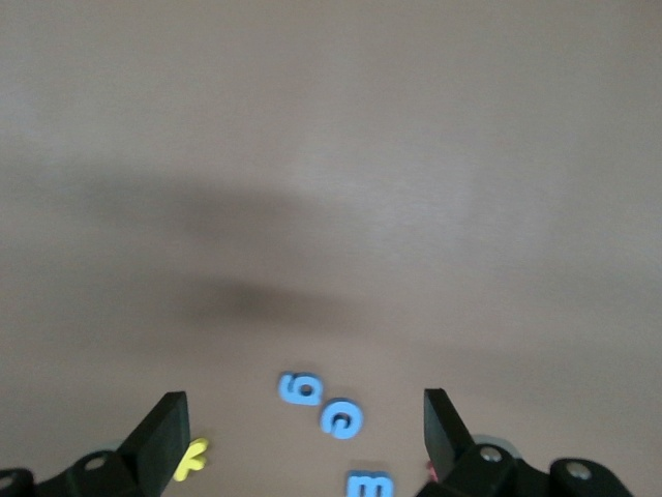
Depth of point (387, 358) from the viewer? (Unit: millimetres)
321
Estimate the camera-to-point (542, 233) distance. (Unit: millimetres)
312
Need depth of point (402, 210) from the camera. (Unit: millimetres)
306
